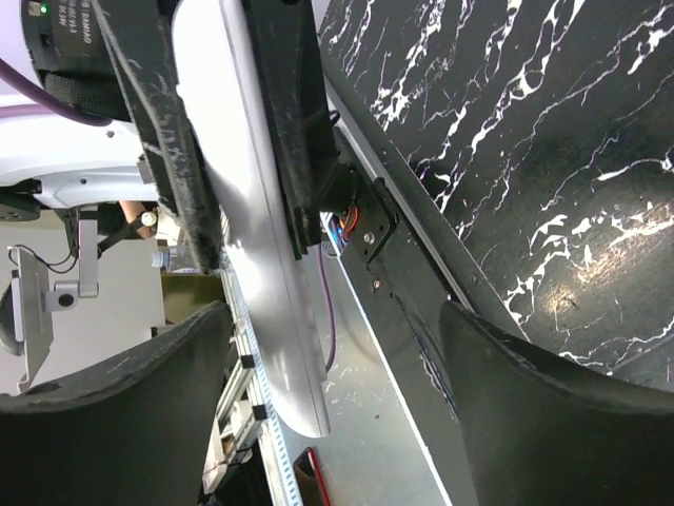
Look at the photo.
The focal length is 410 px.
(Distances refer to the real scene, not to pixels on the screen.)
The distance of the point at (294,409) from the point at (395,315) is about 0.325 m.
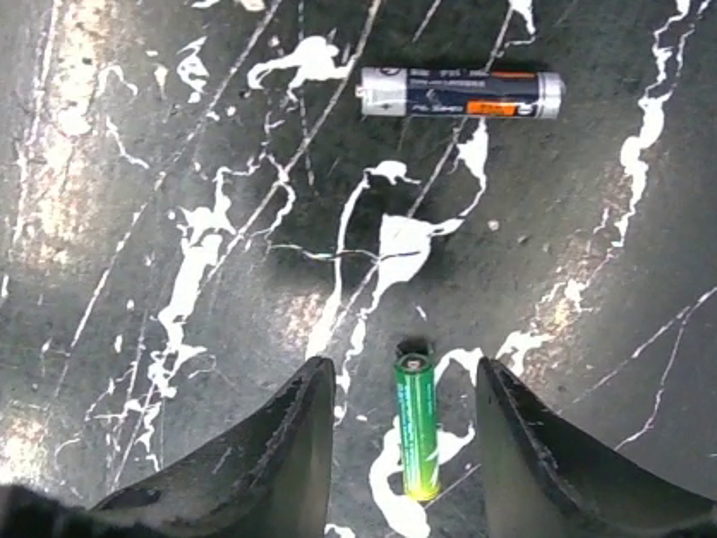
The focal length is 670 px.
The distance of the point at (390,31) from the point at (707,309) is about 0.108 m.
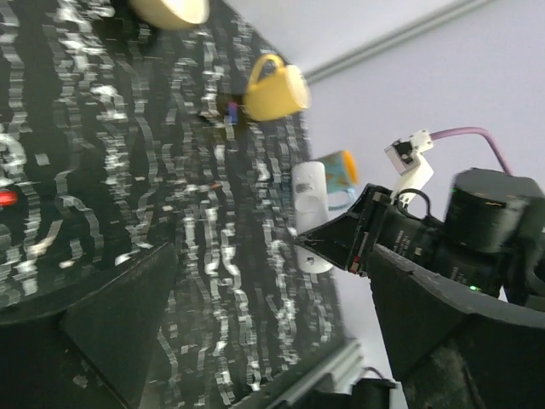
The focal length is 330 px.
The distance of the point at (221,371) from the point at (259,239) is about 0.217 m.
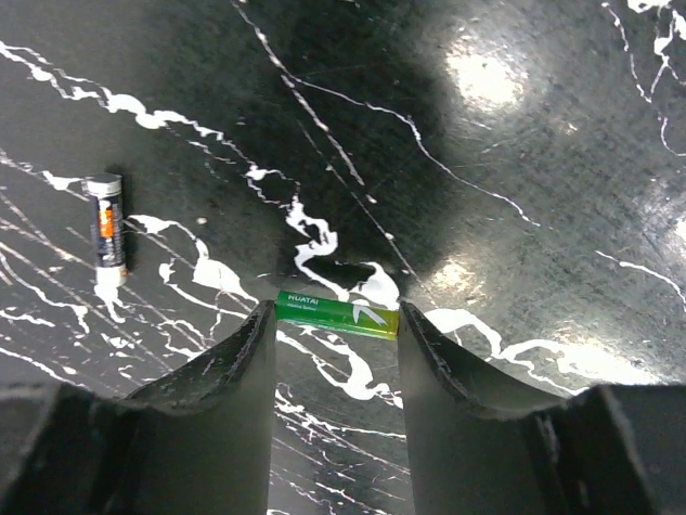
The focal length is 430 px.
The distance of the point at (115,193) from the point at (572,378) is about 0.186 m.
